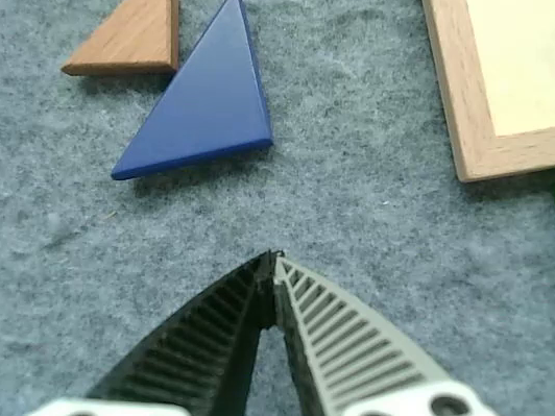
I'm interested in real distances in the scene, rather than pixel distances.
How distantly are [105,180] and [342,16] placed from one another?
3.44 inches

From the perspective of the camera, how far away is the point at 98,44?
14.0 centimetres

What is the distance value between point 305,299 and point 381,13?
3.46 inches

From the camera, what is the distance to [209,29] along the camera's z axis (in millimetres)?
136

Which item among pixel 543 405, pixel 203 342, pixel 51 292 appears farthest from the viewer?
pixel 51 292

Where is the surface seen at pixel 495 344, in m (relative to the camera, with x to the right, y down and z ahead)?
(0.059, 0.037, 0.127)

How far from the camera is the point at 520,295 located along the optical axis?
0.13 m

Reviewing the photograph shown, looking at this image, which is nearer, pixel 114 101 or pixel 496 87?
pixel 496 87

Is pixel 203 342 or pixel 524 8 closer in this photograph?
pixel 203 342

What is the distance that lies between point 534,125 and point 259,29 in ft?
0.28

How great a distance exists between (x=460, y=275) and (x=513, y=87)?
5.4 cm

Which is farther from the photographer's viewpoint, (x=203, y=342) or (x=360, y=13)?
(x=360, y=13)

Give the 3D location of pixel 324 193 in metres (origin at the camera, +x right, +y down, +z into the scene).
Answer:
(0.014, -0.004, 0.137)

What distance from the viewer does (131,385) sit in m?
0.08

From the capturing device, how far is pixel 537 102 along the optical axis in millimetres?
125

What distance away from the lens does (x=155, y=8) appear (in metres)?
0.14

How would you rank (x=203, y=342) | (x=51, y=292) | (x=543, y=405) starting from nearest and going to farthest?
(x=203, y=342) → (x=543, y=405) → (x=51, y=292)

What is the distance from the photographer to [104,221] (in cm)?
14.7

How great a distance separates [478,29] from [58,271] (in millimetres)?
142

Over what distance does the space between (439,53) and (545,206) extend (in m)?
0.05

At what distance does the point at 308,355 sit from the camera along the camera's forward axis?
8.9cm

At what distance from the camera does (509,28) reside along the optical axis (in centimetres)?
12.8

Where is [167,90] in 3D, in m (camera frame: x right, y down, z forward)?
(-0.031, -0.034, 0.136)
